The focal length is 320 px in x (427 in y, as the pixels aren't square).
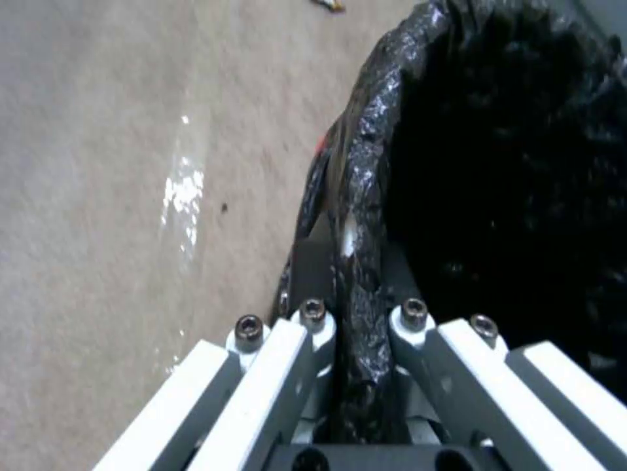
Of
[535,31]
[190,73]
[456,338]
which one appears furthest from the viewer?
[190,73]

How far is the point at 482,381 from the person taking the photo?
68mm

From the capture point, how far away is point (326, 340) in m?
0.09

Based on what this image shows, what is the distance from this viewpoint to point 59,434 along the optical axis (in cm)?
27.0

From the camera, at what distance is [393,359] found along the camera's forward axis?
3.72 inches

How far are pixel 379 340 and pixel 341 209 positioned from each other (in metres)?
0.04

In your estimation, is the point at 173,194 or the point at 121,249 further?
the point at 173,194

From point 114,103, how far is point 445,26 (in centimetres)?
43.9

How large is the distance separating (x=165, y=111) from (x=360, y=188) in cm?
42.1

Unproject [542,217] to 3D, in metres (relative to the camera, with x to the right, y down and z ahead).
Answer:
(0.142, -0.009, 0.196)

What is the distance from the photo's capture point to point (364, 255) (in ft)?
0.33

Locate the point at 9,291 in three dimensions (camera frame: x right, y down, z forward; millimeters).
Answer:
(-290, 40, 301)

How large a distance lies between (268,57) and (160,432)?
564 millimetres

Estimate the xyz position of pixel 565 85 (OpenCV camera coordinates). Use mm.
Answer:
(125, -56, 156)

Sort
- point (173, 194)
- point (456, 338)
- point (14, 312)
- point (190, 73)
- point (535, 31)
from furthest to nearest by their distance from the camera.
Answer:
point (190, 73) → point (173, 194) → point (14, 312) → point (535, 31) → point (456, 338)

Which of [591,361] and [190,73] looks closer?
[591,361]

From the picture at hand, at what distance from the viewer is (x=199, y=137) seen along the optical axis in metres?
0.45

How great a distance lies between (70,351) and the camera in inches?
11.72

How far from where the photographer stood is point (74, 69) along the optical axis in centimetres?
42.8

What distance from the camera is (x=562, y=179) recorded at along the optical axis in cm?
18.2

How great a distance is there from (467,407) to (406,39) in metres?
0.11

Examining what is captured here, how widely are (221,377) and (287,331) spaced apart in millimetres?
19

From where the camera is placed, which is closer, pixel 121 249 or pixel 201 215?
pixel 121 249
